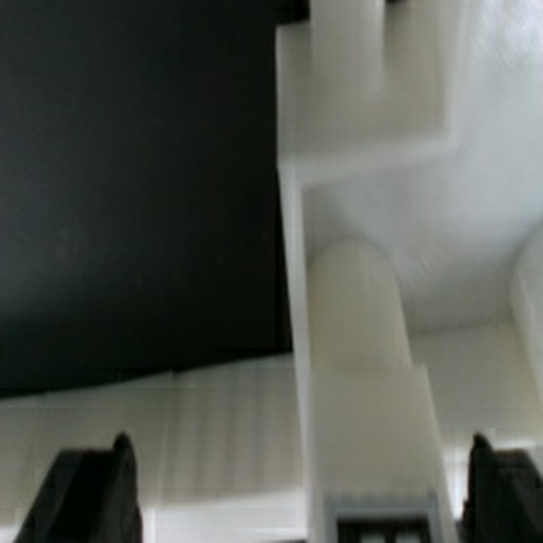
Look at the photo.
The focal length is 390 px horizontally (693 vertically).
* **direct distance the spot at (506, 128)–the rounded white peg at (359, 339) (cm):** 5.1
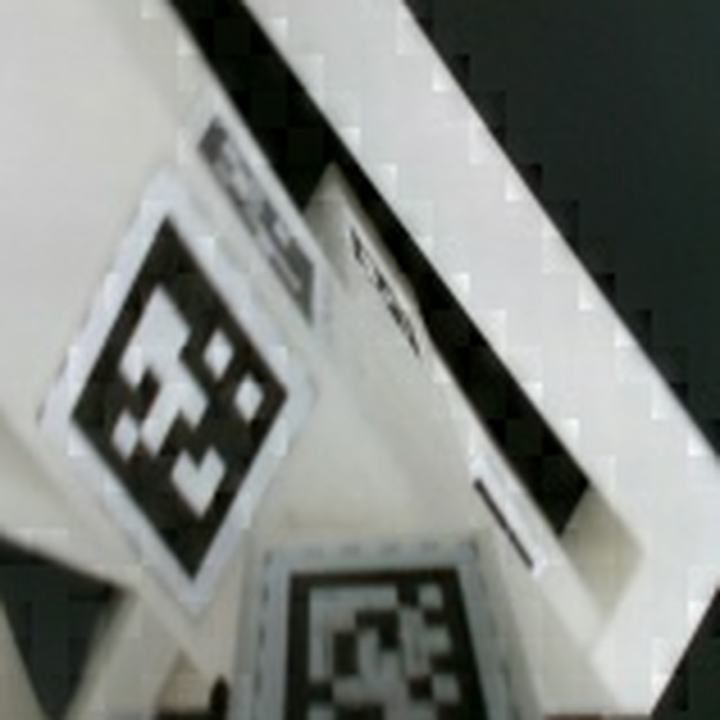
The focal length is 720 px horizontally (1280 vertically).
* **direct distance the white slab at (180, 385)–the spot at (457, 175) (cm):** 8.9
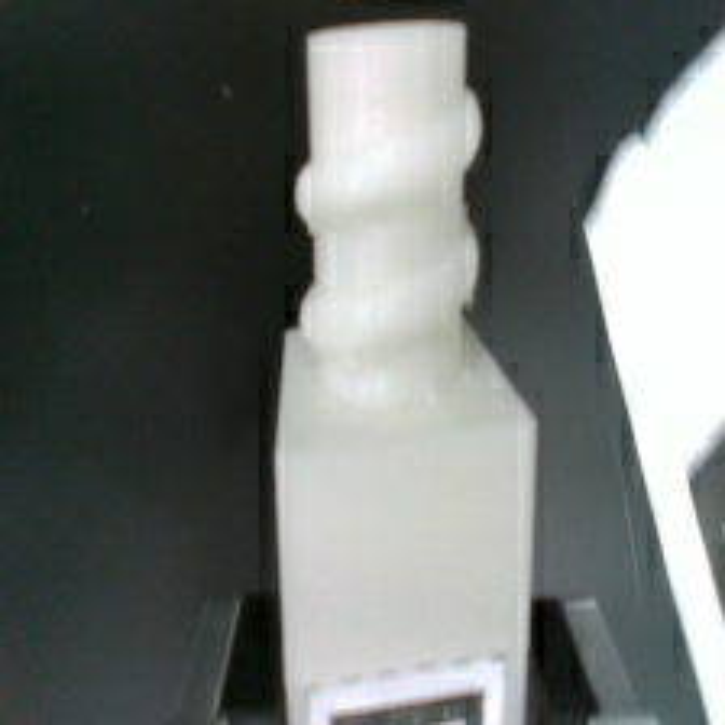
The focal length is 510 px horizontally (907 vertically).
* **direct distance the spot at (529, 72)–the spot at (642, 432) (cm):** 5.8
